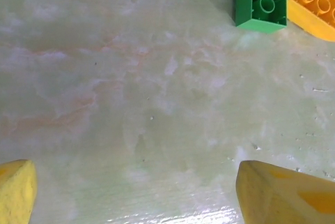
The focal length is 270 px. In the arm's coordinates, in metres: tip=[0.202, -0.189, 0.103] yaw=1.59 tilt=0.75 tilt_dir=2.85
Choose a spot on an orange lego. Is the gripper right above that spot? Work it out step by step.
Orange lego: at (321, 5)
Where the gripper would land: (99, 142)
Error right in the image ≈ 0.175 m
Error up in the image ≈ 0.109 m
Image right, in the arm's axes = (cos(yaw), sin(yaw)) = (cos(1.59), sin(1.59)) = (-0.019, 1.000)
Image up, in the arm's axes = (-sin(yaw), cos(yaw)) = (-1.000, -0.019)
Move = error right · image right + error up · image up = 0.175 · (-0.019, 1.000) + 0.109 · (-1.000, -0.019) = (-0.112, 0.173) m
New position = tip + move = (0.202, -0.189) + (-0.112, 0.173) = (0.090, -0.016) m
Length of the move = √((-0.112)² + 0.173²) = 0.206 m
Lined up (within 0.02 m)? 0.206 ≥ 0.02, so no
